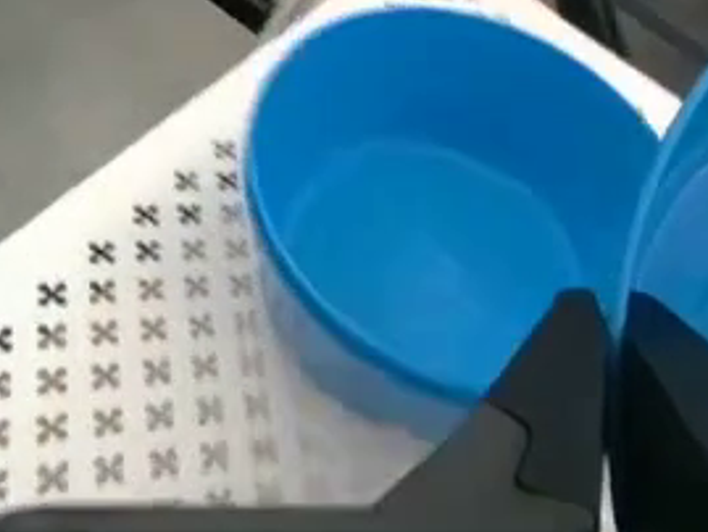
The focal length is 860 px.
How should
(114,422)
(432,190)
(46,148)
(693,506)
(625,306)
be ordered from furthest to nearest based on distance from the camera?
(46,148)
(432,190)
(114,422)
(625,306)
(693,506)

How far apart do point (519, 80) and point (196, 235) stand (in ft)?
0.344

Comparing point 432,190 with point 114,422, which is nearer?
point 114,422

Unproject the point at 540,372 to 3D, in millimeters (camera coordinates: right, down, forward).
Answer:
(17, 10, 77)

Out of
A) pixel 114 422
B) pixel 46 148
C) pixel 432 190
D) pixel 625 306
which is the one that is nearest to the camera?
pixel 625 306

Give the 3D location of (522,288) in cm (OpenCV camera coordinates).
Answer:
(4.9, 0.7, 24.6)

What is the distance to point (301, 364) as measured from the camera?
9.28 inches

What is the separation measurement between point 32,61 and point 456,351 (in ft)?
4.594

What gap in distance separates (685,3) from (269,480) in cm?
183.2

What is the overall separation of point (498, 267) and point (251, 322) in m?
0.071

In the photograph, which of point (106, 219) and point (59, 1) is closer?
point (106, 219)

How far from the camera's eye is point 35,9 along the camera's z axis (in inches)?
60.23

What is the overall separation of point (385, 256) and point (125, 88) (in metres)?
1.344

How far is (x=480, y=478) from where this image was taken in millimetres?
61

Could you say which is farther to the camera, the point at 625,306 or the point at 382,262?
the point at 382,262

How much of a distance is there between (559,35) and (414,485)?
0.304m

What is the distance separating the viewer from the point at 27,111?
1419 mm

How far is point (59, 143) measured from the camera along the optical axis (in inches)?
55.38

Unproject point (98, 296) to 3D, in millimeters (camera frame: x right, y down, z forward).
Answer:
(-63, 7, 231)

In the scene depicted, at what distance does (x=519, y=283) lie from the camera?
0.247 meters

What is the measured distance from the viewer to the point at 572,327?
0.088 meters

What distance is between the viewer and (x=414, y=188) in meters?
0.255

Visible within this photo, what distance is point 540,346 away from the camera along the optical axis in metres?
0.084
